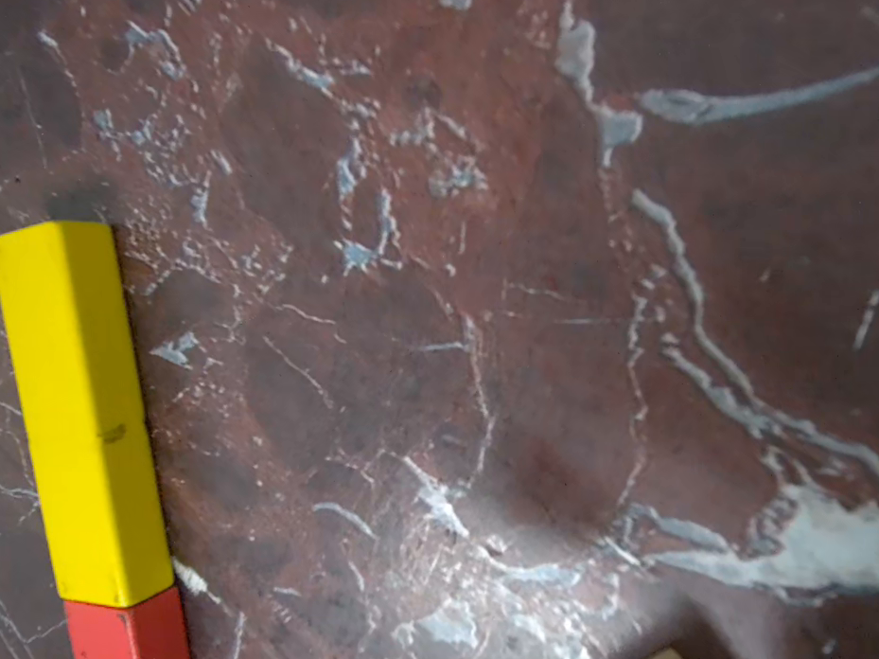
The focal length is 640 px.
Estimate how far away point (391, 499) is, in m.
0.14
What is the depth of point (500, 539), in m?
0.13
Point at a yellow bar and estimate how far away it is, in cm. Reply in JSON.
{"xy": [53, 259], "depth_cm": 15.3}
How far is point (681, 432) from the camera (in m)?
0.11
